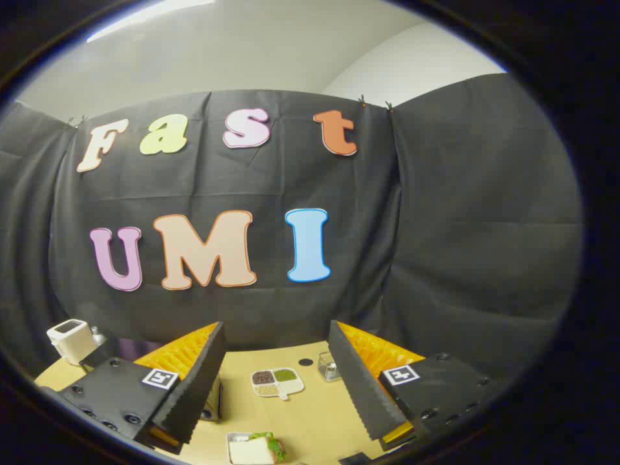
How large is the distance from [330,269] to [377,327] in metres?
0.484

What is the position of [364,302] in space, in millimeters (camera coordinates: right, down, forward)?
(265, 370, 923)

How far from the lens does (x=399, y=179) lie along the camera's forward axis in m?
0.925

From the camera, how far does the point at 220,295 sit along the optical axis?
2.313 feet

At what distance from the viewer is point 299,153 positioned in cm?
80.4

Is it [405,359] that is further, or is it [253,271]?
[253,271]

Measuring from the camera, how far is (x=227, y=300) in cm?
71.2

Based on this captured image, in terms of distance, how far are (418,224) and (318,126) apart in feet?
2.115

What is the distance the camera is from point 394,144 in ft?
3.013

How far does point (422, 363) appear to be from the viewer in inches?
2.72

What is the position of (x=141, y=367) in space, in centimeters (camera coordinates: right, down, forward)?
(-7.2, 6.9, 5.1)

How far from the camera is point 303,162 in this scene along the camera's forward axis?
2.649 ft

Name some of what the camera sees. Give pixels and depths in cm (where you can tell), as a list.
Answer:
- white divided dish (277, 382): 51.6 cm
- tan table (314, 420)
- small white box-shaped appliance (70, 339)
- small clear container (327, 366)
- white tray (236, 452)

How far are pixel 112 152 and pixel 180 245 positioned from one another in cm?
62.8

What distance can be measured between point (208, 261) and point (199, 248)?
6.0cm

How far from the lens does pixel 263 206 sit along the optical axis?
2.486 ft

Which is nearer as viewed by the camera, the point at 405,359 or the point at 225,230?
the point at 405,359
